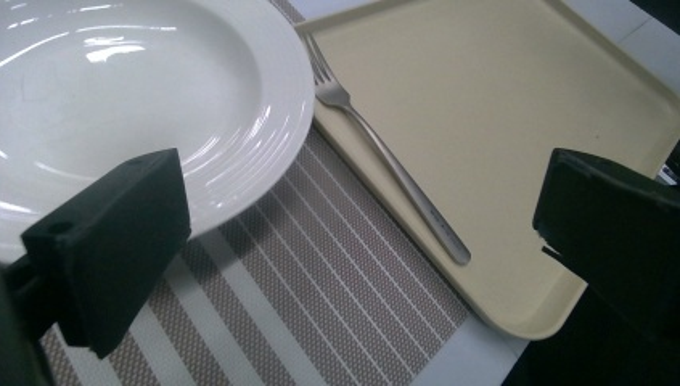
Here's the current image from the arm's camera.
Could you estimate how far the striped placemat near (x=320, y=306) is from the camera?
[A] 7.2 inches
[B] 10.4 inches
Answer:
[A]
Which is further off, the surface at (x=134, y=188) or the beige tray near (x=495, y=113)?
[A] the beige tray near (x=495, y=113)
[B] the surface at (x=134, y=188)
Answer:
[A]
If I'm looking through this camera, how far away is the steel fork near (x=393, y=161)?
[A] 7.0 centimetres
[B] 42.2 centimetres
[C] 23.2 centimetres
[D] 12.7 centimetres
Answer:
[C]
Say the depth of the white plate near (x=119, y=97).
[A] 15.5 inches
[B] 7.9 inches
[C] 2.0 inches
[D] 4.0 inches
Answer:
[B]
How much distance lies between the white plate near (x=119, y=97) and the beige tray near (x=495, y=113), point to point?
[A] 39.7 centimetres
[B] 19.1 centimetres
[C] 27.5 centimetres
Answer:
[C]
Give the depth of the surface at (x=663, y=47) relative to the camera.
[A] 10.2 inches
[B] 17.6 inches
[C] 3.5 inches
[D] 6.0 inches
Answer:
[B]
